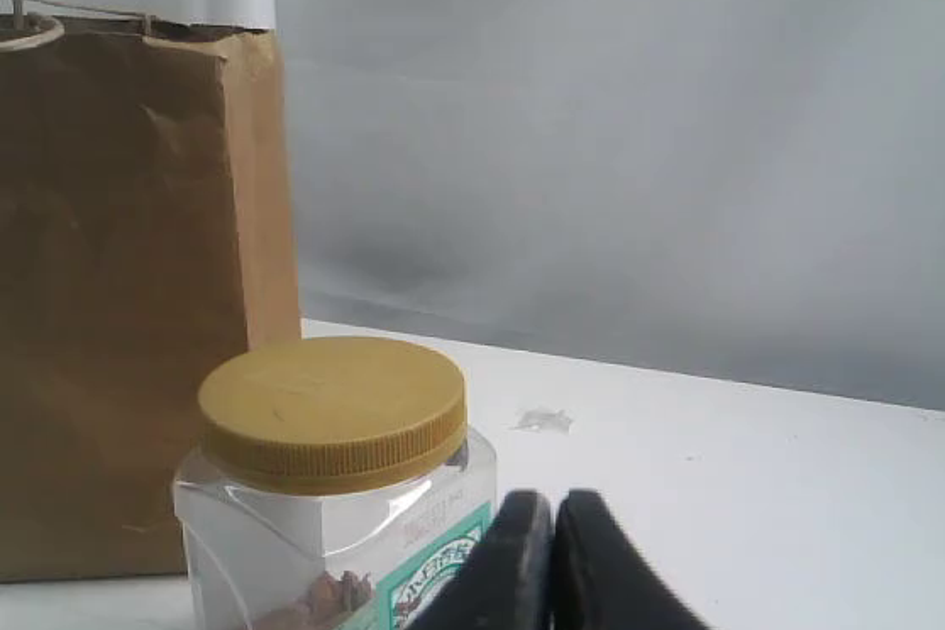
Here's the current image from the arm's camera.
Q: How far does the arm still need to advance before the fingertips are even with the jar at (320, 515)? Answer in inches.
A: 5 in
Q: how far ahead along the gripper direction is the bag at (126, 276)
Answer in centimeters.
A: 27 cm
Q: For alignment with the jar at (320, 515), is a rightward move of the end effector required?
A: Nope
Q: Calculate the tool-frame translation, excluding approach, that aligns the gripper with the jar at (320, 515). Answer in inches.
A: Left: 3 in; down: 3 in
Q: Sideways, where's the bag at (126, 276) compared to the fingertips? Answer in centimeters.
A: Left: 19 cm
